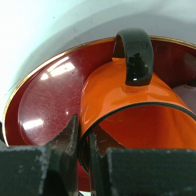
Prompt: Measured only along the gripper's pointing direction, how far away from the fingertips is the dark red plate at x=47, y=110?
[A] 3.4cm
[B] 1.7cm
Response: A

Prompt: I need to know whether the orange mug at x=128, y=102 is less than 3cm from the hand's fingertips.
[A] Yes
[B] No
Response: B

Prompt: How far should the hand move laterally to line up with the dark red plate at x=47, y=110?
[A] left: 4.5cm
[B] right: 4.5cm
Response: A

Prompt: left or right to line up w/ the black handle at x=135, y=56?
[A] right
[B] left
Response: A

